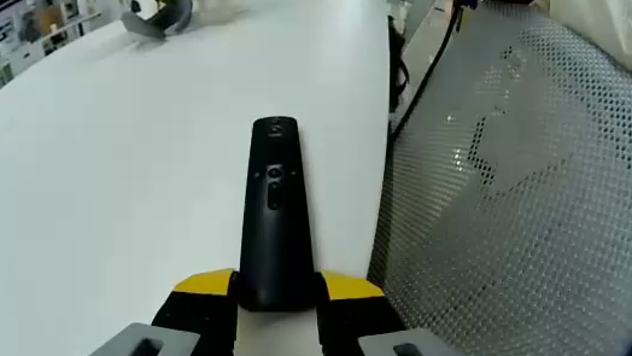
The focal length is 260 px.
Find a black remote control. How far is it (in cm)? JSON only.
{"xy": [276, 279], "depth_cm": 10.3}
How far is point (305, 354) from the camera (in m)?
0.090
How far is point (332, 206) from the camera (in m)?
0.161
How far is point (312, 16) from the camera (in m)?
0.605
